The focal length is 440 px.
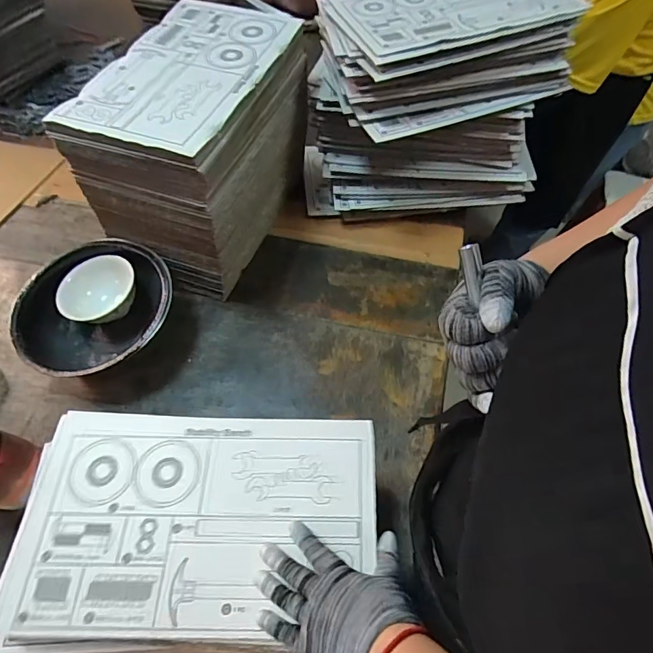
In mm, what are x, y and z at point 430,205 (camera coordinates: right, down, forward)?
(212, -240, 903)

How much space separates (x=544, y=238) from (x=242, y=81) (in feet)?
3.69

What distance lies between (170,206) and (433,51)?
0.46m

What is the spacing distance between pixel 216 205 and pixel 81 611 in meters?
0.51

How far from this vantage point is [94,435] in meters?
0.53

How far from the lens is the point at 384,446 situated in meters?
0.67

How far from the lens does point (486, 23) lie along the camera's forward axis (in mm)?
729

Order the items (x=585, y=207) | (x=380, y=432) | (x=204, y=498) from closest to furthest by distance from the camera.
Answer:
(x=204, y=498)
(x=380, y=432)
(x=585, y=207)

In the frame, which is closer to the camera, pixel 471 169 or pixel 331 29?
pixel 331 29

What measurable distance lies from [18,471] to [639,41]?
1357 mm

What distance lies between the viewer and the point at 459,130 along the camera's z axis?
2.700 ft

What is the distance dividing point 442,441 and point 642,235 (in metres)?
0.28

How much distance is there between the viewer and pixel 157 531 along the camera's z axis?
1.554ft

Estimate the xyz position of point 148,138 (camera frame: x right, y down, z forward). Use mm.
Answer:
(-226, -237, 590)

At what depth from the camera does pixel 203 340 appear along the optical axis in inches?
31.01

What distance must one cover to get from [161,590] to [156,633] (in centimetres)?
3.7

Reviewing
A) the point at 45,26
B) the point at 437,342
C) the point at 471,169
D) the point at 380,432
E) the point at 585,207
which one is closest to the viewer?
the point at 380,432

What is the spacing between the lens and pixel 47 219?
0.96 meters

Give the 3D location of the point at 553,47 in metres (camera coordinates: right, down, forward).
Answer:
(0.380, -0.462, 0.753)

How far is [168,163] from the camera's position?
594 millimetres

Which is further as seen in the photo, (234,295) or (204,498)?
(234,295)

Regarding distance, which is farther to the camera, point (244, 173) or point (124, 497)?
point (244, 173)

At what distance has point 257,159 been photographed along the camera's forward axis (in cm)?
74.5
